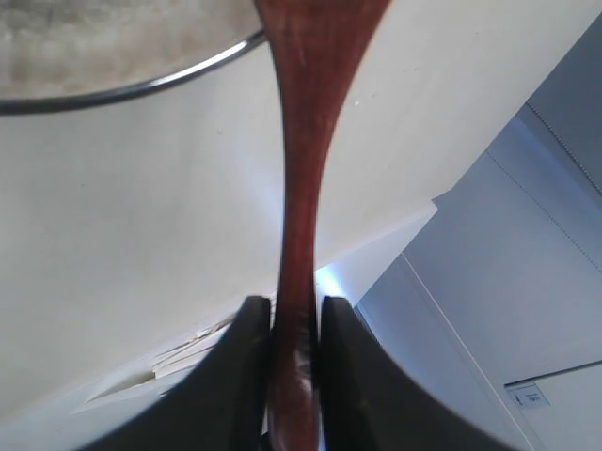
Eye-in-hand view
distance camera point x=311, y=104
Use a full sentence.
Relative to the camera, point x=311, y=104 sits at a depth of 3.6 inches.
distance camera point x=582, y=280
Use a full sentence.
Relative to the camera, point x=582, y=280 sits at a depth of 36.2 inches.
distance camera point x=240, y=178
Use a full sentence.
Relative to the camera, point x=240, y=178 sits at a depth of 12.2 inches.
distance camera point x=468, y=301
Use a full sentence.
Relative to the camera, point x=468, y=301 sits at a depth of 49.9 inches.
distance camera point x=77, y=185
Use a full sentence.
Relative to the camera, point x=77, y=185 sits at a depth of 9.0 inches.
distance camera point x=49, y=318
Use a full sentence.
Relative to the camera, point x=49, y=318 sits at a depth of 13.1 inches.
